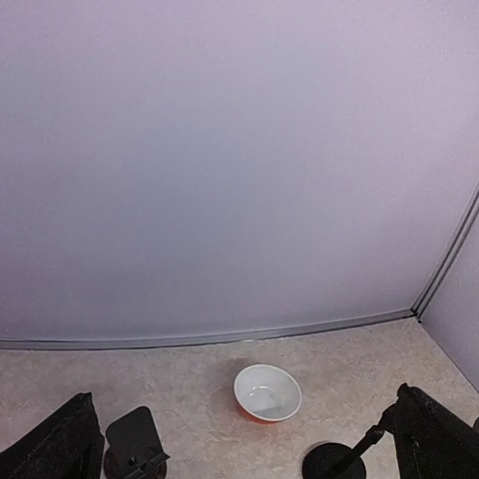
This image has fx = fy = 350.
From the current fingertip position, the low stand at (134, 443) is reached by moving 134mm left, 303mm down and 163mm forward.
